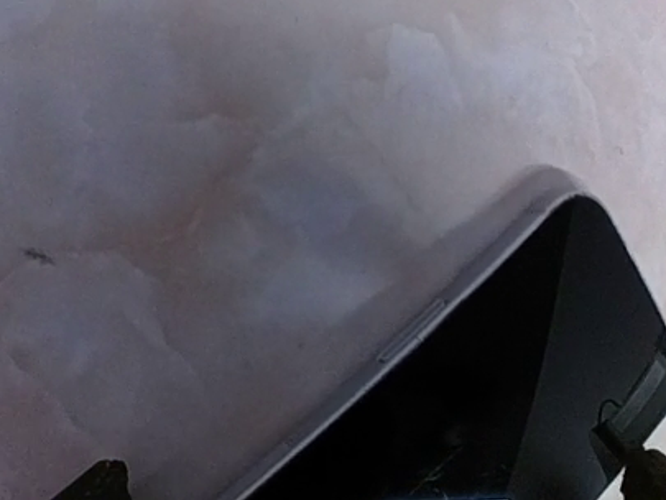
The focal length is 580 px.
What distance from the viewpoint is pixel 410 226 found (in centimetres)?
11.4

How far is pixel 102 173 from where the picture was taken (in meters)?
0.097

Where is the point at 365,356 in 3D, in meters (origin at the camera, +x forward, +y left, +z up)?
(0.114, -0.006, -0.021)

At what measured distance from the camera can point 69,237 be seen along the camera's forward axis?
0.097 m

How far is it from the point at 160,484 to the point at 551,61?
123mm

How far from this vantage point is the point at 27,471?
3.84 inches

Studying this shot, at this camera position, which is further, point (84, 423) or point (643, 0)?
point (643, 0)

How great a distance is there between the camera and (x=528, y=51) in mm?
119

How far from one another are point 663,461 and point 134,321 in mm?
96

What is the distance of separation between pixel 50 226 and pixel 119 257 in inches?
0.55

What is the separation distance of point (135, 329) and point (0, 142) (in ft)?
0.138

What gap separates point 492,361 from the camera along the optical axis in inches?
4.49

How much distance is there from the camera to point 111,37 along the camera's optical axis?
3.75 inches

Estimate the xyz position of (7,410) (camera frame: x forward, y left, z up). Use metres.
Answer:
(0.096, 0.062, -0.031)

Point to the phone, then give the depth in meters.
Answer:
[502,388], 0.115 meters

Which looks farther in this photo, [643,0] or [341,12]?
[643,0]

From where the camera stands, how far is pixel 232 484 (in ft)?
0.356
